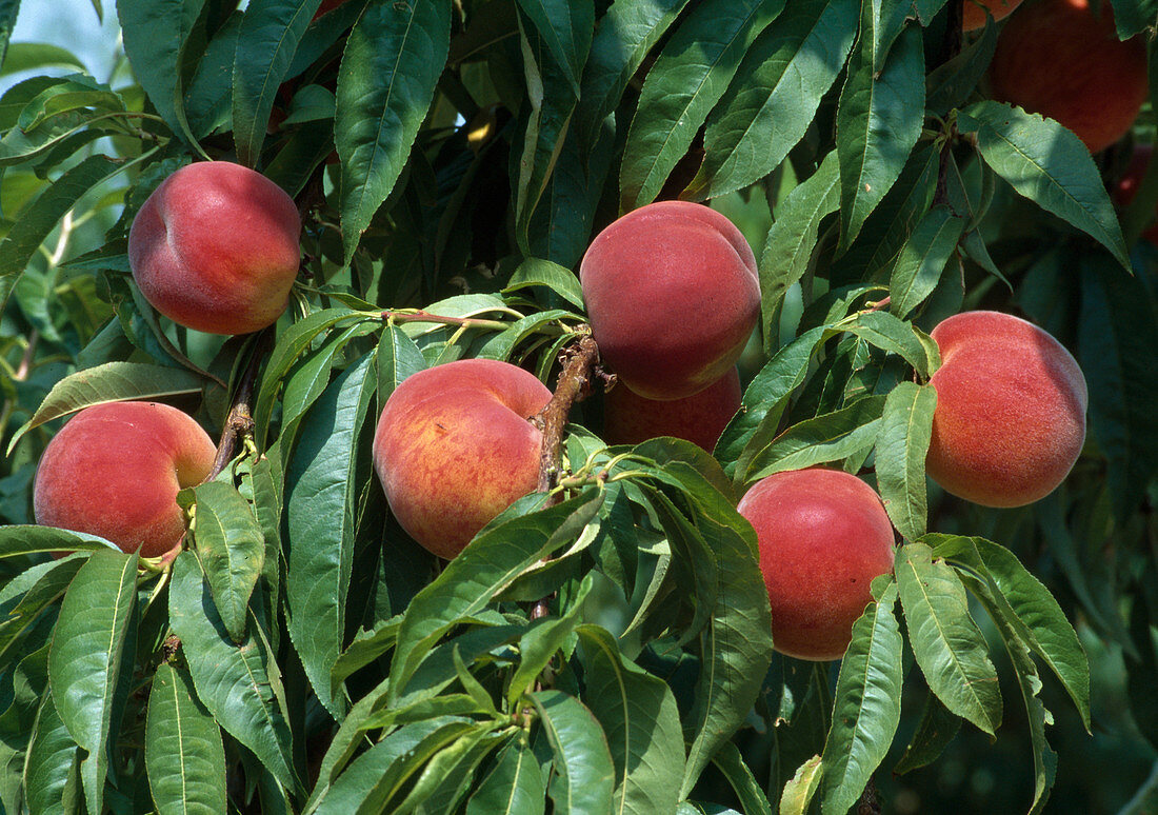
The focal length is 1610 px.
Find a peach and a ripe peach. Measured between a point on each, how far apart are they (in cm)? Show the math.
Peach: pixel (670, 297), depth ~ 62.4 cm
Ripe peach: pixel (458, 450), depth ~ 56.5 cm
Offset in the image plane ~ 9.7 cm
Depth offset = 62.4 - 56.5 = 5.9 cm
Straight-line distance = sqrt(offset in the image plane**2 + depth offset**2) = sqrt(9.7**2 + 5.9**2) = 11.4 cm
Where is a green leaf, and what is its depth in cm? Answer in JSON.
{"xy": [324, 523], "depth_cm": 60.4}
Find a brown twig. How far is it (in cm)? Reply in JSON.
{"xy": [562, 406], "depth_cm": 59.3}
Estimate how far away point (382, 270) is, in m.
0.810
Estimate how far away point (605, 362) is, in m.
0.646
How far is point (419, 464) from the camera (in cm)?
57.0
